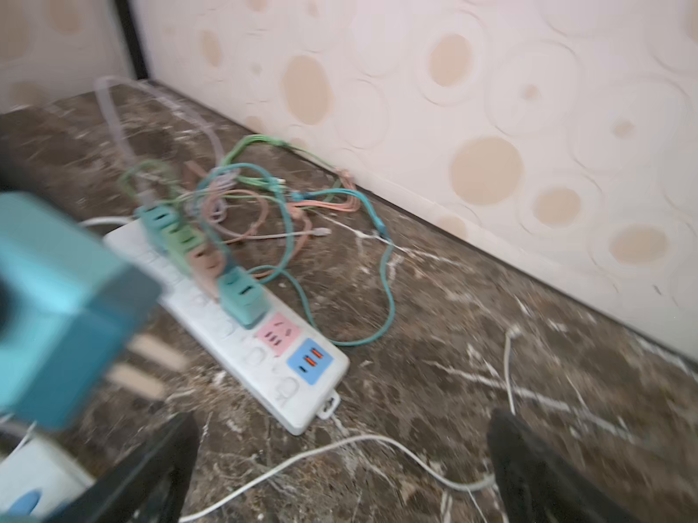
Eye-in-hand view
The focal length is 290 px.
[request] Rebuilding this photo as paper cutout layers, should the teal charger at <83, 298> be placed behind the white power strip at <286, 364>? Format: JSON
[reply] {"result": "no"}
[request] Suppose the lens is sharp at the distance of the teal charger at <83, 298>. Is the white power strip at <286, 364> blurry from being behind the focus or in front of the focus? Format: JSON
[reply] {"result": "behind the focus"}
[request] Compared with the left side of the image, does the right side show more or less of the teal charger at <83, 298>? Format: JSON
[reply] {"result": "less"}
